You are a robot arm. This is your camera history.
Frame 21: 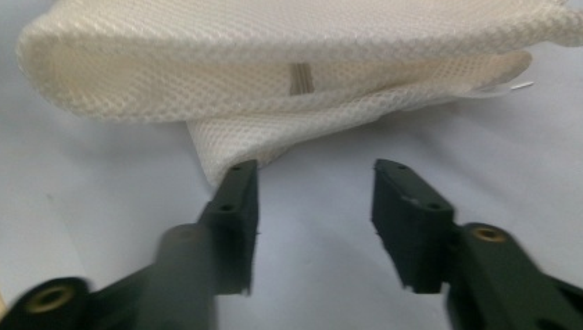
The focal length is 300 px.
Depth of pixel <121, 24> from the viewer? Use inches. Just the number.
4.8

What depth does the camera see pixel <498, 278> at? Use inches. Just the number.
2.1

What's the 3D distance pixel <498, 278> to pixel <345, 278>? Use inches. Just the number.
3.5

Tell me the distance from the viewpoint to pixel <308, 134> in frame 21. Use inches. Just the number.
5.9

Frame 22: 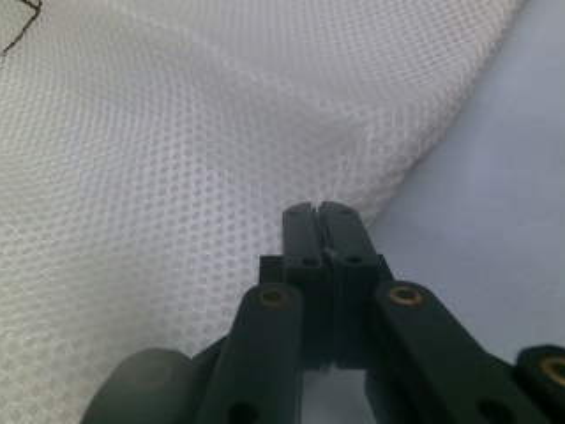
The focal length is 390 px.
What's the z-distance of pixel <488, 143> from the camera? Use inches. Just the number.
5.4

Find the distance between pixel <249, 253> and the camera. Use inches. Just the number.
4.0

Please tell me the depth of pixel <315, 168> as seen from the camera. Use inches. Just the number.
4.5

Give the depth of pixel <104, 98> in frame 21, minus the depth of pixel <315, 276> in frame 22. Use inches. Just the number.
2.3

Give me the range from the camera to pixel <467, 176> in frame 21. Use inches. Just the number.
6.3

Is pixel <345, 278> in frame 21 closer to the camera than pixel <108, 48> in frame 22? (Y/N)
Y

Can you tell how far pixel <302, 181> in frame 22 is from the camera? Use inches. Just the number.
4.5

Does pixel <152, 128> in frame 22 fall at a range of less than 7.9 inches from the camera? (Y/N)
Y

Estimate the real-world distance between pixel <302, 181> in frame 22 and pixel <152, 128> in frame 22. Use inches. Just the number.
2.5

